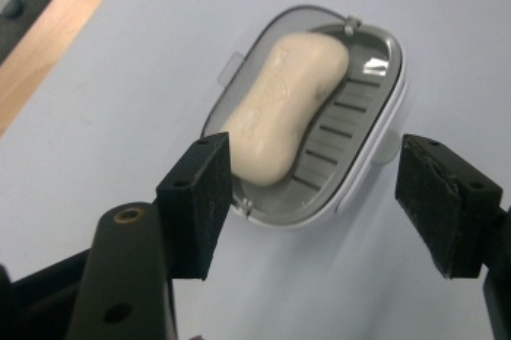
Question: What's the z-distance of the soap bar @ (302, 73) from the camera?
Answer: The camera is 17.1cm from the soap bar @ (302, 73).

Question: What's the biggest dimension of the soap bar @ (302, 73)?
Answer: It's 9.0cm long.

